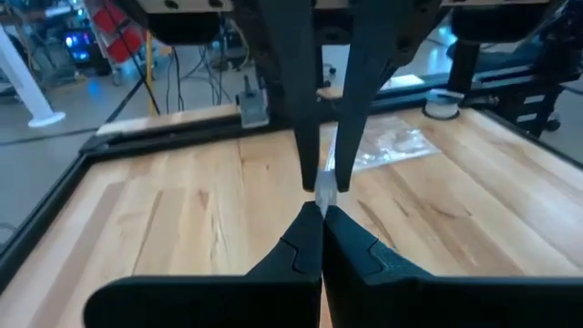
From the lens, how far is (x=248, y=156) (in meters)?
0.500

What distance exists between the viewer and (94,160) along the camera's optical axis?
20.71 inches

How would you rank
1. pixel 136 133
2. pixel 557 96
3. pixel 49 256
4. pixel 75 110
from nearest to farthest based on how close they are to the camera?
1. pixel 49 256
2. pixel 136 133
3. pixel 557 96
4. pixel 75 110

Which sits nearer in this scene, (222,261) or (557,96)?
(222,261)

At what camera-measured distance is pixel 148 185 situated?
0.460 meters

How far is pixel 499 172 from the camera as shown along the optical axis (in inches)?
15.94

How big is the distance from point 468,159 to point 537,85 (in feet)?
1.133

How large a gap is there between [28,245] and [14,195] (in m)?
1.974

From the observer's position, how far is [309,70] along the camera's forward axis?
0.095m

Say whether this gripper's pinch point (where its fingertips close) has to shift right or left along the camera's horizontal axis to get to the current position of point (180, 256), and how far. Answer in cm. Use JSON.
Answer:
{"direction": "left", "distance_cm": 14.0}

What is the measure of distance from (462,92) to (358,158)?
290 mm

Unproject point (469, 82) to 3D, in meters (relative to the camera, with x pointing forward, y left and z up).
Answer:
(0.572, -0.343, 0.165)

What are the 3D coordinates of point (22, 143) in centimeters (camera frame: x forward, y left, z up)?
(239.6, 222.8, 19.1)

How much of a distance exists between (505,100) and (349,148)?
0.678 metres

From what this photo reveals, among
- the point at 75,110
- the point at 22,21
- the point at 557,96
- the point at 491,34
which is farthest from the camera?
the point at 22,21

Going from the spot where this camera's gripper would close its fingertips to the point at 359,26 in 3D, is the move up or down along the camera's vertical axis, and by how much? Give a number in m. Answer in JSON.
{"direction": "up", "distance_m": 0.067}

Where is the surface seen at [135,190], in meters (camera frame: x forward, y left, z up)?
(0.452, 0.244, -0.037)

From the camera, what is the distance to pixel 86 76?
12.693ft

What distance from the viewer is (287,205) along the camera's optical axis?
391mm

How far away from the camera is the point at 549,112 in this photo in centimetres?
65.1

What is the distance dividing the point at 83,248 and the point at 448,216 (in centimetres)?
44.7

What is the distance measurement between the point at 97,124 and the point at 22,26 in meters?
1.955

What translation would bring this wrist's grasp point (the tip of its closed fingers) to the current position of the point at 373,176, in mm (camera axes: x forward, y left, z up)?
(316, -105, 5)

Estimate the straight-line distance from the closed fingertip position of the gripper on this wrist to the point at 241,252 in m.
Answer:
0.246

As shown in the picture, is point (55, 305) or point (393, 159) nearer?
point (55, 305)

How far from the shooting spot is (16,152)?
226.2cm

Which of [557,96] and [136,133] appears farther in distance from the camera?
[557,96]
